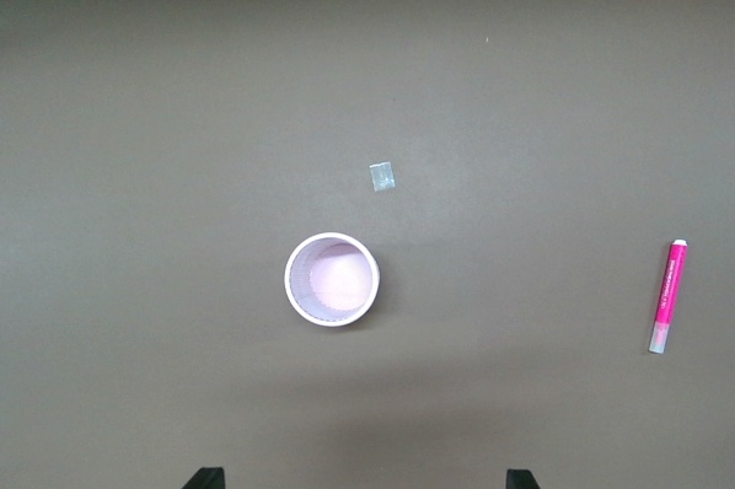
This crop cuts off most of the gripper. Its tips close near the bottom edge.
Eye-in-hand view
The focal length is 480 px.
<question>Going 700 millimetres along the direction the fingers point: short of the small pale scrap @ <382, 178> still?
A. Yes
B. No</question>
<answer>B</answer>
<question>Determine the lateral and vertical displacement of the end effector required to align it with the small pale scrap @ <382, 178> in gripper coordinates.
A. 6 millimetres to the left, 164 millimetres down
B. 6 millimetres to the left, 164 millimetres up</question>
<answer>B</answer>
